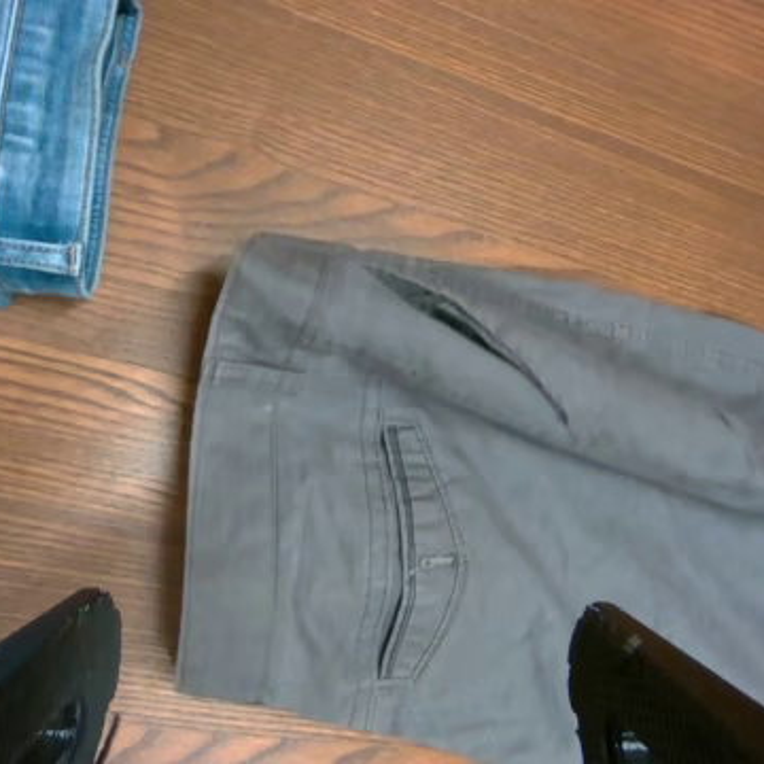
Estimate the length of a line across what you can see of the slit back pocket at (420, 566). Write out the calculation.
Real span ≈ 11.7 cm
Edge pixels: (420, 669), (422, 434)
Span in the image = √((422 − 420)² + (669 − 434)²) = 235 px
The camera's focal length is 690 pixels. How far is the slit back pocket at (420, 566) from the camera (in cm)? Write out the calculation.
Distance from the camera = focal length × real span / span in the image = 690 × 11.7 / 235 = 34.4 cm
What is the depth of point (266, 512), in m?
0.325
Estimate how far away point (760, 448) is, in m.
0.422
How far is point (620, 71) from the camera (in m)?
0.453
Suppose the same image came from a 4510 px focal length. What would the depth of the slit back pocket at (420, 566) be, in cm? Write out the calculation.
Distance from the camera = focal length × real span / span in the image = 4510 × 11.7 / 235 = 224.5 cm
